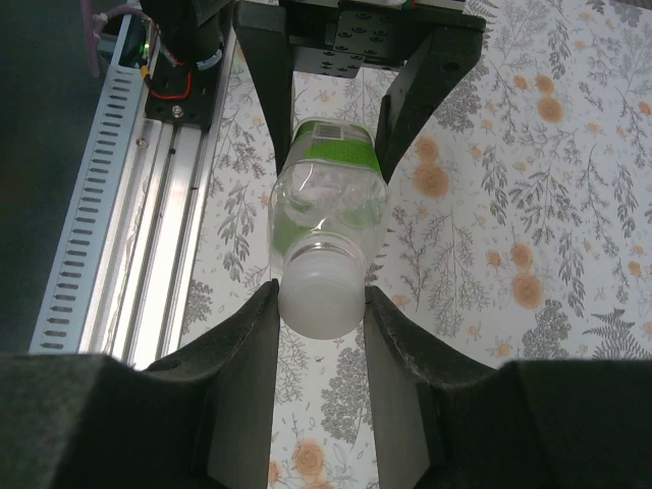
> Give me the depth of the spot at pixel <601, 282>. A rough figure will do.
49 cm
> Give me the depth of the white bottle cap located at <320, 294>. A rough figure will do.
14 cm
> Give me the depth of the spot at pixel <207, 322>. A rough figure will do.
40 cm
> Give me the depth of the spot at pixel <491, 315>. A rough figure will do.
46 cm
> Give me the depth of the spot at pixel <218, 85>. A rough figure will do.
46 cm
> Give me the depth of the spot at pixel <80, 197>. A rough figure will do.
40 cm
